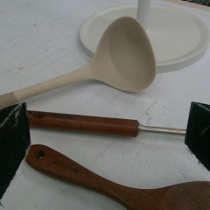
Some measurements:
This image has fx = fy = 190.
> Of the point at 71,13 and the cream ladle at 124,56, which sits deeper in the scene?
the point at 71,13
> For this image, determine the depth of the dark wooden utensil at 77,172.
roughly 6.2 inches
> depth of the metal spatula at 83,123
roughly 7.5 inches
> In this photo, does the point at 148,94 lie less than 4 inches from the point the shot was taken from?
no
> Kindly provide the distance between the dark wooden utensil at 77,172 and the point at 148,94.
roughly 5.1 inches
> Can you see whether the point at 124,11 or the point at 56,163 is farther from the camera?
the point at 124,11
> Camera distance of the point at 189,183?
roughly 6.1 inches
